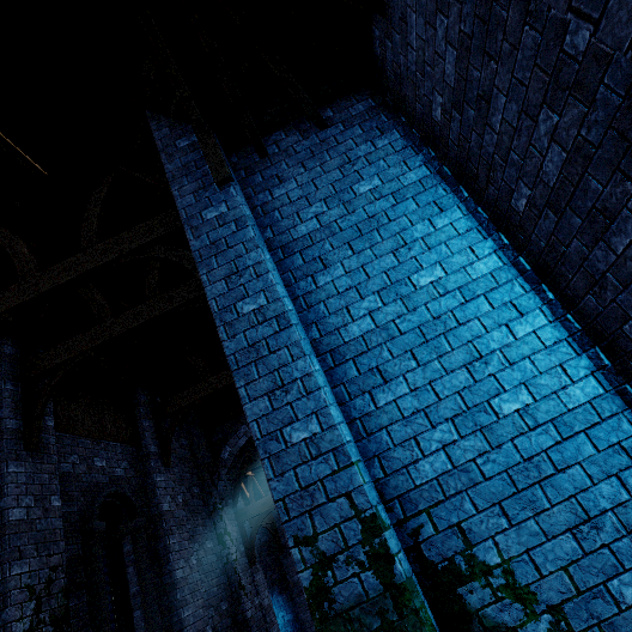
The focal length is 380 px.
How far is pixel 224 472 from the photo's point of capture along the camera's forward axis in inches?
488

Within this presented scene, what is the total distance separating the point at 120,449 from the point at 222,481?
155 inches

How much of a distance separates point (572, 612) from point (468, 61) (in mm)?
4626

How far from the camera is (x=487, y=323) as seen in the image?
12.4ft

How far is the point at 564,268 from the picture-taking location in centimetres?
343

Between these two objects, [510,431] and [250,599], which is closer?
[510,431]

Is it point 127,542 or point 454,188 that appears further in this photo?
point 127,542

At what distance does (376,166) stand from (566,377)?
335cm

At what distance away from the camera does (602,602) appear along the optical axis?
2.69 meters

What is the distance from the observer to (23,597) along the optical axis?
18.1 ft

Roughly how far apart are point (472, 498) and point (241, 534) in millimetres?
11294

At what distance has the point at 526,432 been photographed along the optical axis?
3292mm

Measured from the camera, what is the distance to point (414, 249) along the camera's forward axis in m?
4.35

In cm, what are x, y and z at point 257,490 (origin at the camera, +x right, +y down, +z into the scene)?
(-257, 786, 1726)

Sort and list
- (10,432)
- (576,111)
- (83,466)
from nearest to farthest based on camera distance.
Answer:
1. (576,111)
2. (10,432)
3. (83,466)

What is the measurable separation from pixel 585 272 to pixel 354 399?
2.36 meters

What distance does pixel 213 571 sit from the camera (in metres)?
10.5

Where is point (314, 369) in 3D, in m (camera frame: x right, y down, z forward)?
(-0.01, 0.52, 3.72)

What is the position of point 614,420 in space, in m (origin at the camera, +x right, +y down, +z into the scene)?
(2.61, 0.91, 3.16)

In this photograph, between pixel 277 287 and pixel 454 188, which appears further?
pixel 454 188

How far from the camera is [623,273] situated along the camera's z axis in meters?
2.79

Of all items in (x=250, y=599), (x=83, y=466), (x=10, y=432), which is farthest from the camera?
(x=250, y=599)

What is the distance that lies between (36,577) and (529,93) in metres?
8.54
